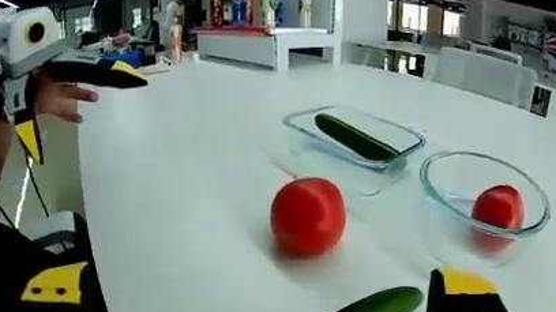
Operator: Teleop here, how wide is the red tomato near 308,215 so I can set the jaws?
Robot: 7cm.
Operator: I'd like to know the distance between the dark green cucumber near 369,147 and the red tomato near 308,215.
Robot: 21cm.
